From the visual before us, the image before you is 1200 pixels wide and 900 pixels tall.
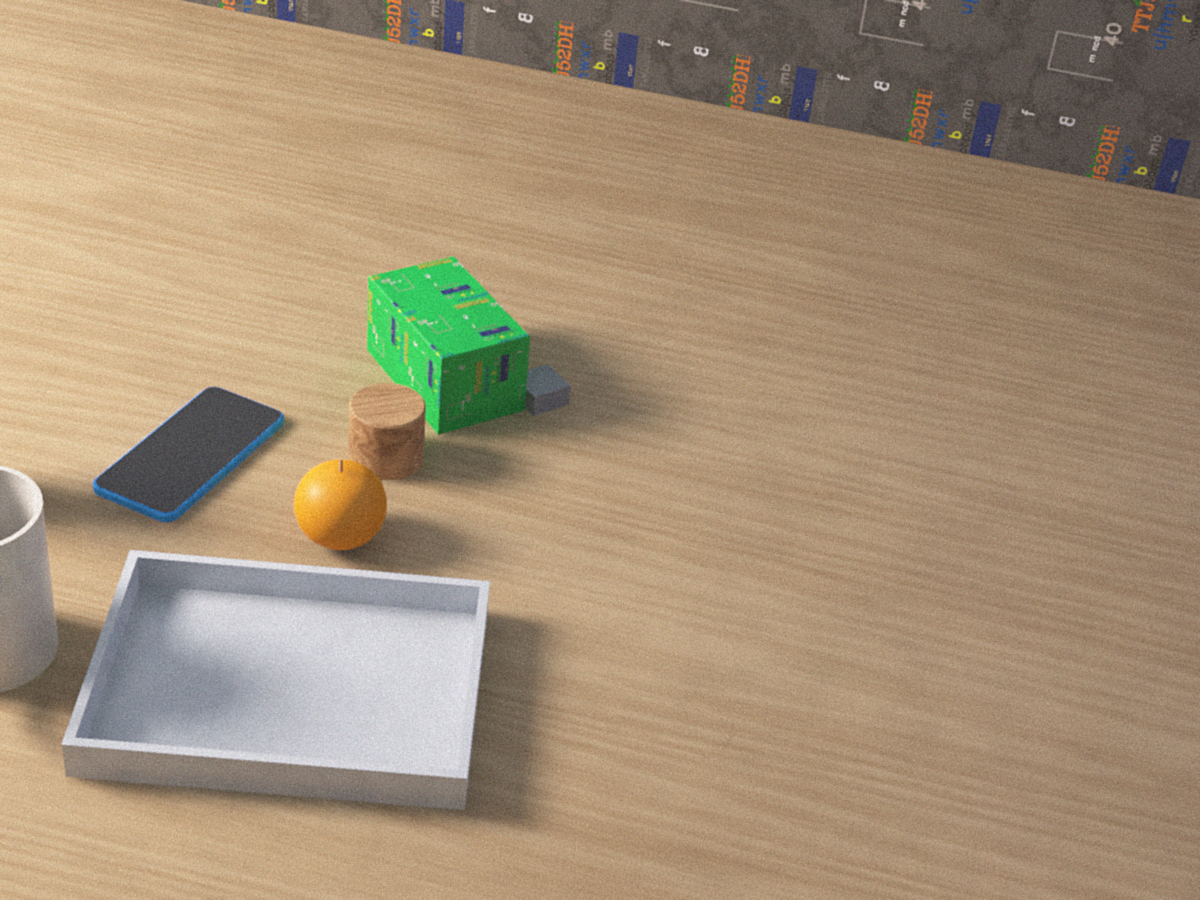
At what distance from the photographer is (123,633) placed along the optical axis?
3.894ft

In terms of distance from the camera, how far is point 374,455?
1322mm

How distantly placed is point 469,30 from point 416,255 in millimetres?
378

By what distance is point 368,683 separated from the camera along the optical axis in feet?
3.842

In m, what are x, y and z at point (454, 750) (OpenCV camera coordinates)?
(-0.087, 0.179, 1.133)

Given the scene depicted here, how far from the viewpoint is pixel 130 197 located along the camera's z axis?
5.272ft

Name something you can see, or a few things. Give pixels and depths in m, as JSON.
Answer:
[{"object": "tray", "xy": [283, 681], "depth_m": 1.166}, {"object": "phone", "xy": [188, 454], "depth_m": 1.326}]

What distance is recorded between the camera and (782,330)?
1533 millimetres

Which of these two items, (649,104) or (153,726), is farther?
(649,104)

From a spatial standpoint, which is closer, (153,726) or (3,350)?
(153,726)

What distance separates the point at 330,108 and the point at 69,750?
2.757 feet

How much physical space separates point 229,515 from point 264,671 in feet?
0.515

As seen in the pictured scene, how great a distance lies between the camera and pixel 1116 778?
3.830 feet

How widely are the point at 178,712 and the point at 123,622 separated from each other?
8.2 centimetres

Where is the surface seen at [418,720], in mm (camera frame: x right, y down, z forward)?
(-110, 163, 1150)

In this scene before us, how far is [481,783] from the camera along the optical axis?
111.8 cm

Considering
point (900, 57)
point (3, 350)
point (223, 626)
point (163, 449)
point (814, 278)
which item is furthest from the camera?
point (900, 57)

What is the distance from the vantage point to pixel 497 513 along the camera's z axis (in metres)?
1.317
